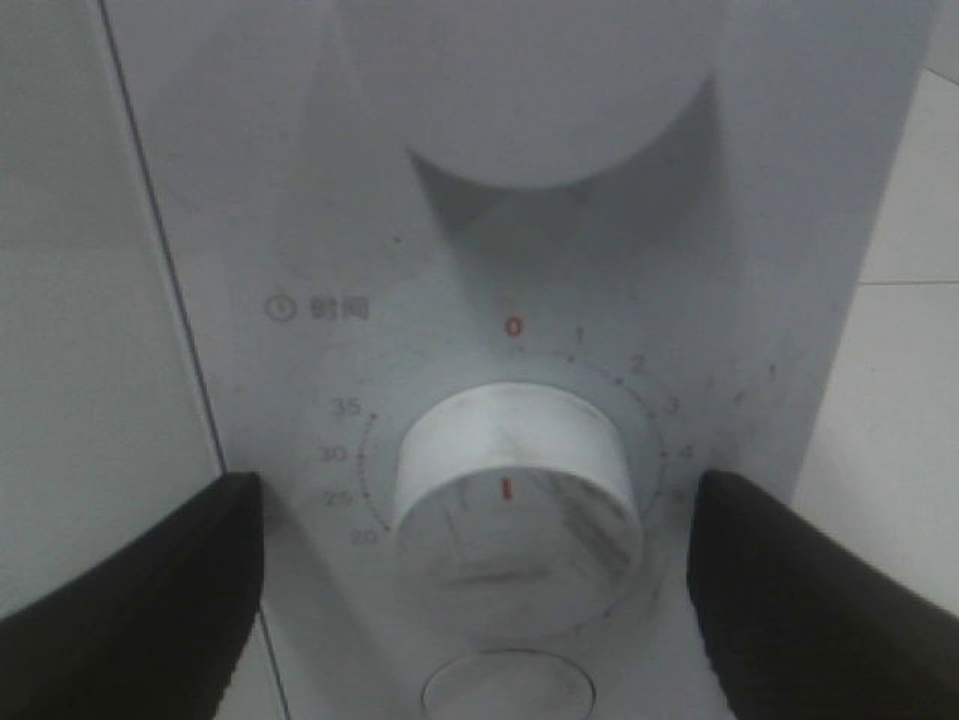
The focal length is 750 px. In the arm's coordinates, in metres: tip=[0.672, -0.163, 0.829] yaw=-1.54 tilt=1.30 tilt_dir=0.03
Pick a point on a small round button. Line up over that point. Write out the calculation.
Small round button: at (504, 693)
Spot straight below the gripper: (480, 525)
Gap right in the image ≈ 0.005 m
Gap up in the image ≈ 0.001 m
Image right, in the arm's axes = (cos(yaw), sin(yaw)) = (cos(-1.54), sin(-1.54)) = (0.031, -1.000)
Image up, in the arm's axes = (-sin(yaw), cos(yaw)) = (1.000, 0.031)
Move = gap right · image right + gap up · image up = 0.005 · (0.031, -1.000) + 0.001 · (1.000, 0.031) = (0.001, -0.005) m
New position = tip + move = (0.672, -0.163) + (0.001, -0.005) = (0.673, -0.168) m
Length of the move = √(0.001² + (-0.005)²) = 0.005 m
Lined up already (within 0.02 m)? 0.005 < 0.02, so yes
